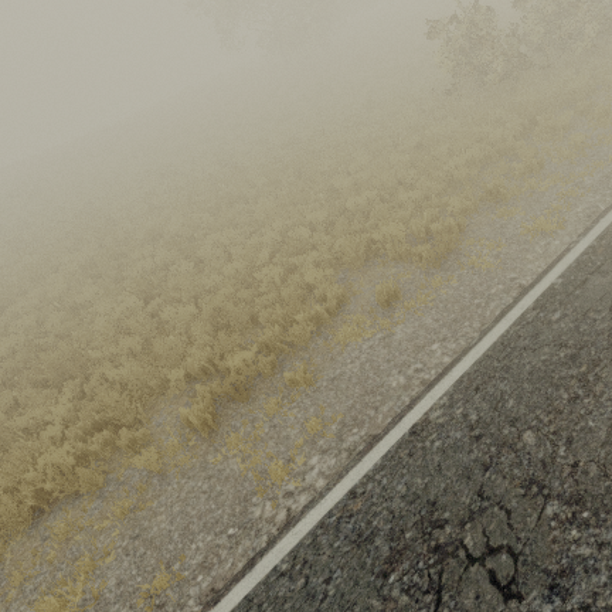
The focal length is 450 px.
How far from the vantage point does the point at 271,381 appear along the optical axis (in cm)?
703

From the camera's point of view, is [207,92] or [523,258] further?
[207,92]

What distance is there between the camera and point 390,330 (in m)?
6.84

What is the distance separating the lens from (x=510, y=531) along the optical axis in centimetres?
391

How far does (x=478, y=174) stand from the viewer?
9.75 metres

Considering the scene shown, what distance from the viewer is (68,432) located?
764 cm

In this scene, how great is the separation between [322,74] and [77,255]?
1947cm

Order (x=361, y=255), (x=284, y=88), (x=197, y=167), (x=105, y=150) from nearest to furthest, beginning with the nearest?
(x=361, y=255), (x=197, y=167), (x=284, y=88), (x=105, y=150)

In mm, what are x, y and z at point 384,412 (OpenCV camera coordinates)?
(1008, 1314, 5691)

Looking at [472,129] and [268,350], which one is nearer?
[268,350]

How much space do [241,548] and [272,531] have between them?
0.36 meters

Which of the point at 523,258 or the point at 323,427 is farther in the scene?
the point at 523,258

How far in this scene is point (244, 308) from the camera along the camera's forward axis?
9077mm

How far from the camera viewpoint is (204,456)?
6.38 m

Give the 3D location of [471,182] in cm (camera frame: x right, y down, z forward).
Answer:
(359, -270, 931)

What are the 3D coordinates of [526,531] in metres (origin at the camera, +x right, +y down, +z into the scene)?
(1.90, 1.92, 3.85)

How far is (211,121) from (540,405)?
957 inches

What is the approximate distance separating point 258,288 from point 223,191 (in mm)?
6571

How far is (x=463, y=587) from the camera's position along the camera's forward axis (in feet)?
12.3

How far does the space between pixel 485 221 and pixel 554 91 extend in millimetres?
6727

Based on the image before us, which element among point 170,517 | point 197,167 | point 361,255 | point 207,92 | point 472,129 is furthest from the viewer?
point 207,92

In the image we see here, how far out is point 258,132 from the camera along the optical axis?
19994mm
